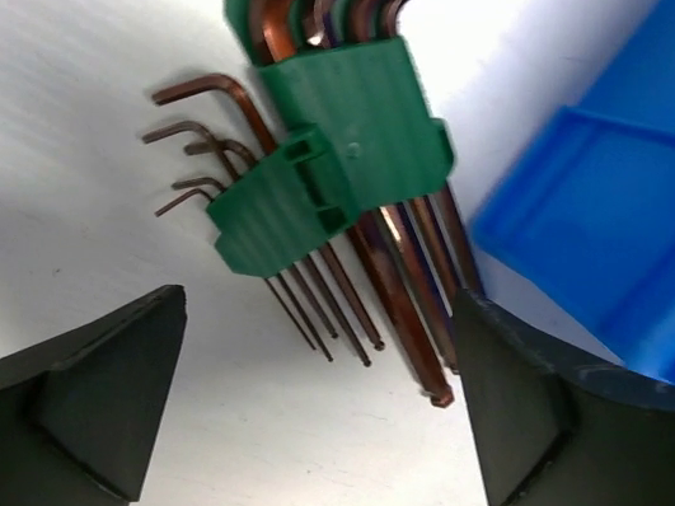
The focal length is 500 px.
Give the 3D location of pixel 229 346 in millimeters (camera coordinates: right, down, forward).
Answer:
(-39, 34, 182)

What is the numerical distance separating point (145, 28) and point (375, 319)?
124 millimetres

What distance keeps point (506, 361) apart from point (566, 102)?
0.354 ft

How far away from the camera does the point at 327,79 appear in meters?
0.14

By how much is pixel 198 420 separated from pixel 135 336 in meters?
0.09

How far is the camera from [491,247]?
17.1cm

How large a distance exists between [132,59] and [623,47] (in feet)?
0.50

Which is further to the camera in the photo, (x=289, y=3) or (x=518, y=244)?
(x=518, y=244)

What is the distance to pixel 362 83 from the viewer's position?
139 mm

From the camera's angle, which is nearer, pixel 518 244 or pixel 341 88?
pixel 341 88

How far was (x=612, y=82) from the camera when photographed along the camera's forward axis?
158mm

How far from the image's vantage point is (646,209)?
12.6 centimetres

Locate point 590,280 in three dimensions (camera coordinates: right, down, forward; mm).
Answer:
(67, 7, 132)

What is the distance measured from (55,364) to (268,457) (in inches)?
5.63

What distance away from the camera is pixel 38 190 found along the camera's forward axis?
142 millimetres

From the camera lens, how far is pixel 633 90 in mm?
149

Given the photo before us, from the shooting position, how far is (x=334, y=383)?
0.20 meters

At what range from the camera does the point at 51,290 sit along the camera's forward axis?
15.7cm

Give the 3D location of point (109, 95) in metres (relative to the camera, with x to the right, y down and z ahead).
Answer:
(-0.063, -0.043, 0.136)

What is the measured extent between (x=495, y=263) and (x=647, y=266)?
7.4 cm

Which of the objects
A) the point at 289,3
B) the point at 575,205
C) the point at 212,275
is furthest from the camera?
the point at 212,275

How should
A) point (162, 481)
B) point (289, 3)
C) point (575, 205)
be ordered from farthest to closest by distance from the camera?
point (162, 481) → point (575, 205) → point (289, 3)

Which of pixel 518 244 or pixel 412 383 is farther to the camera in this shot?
pixel 412 383
